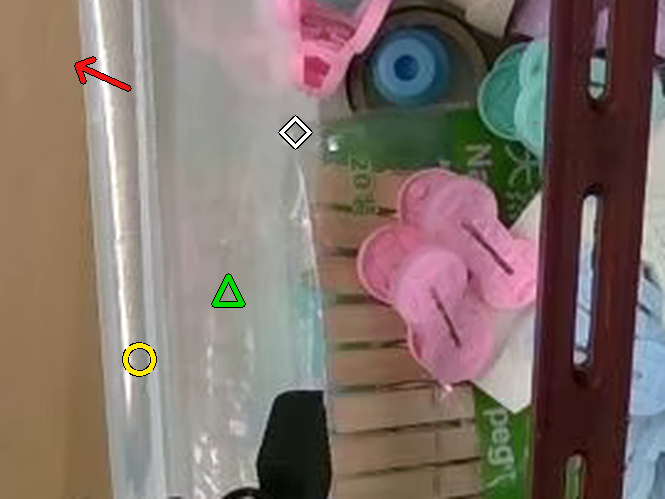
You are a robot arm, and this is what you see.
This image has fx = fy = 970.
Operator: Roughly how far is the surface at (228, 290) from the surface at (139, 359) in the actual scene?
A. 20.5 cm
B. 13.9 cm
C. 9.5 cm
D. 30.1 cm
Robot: B
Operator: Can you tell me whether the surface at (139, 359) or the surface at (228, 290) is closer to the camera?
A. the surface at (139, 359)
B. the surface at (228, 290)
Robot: A
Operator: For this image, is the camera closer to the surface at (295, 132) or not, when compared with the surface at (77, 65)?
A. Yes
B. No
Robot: A
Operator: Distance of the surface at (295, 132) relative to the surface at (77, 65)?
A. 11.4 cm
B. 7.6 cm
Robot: A
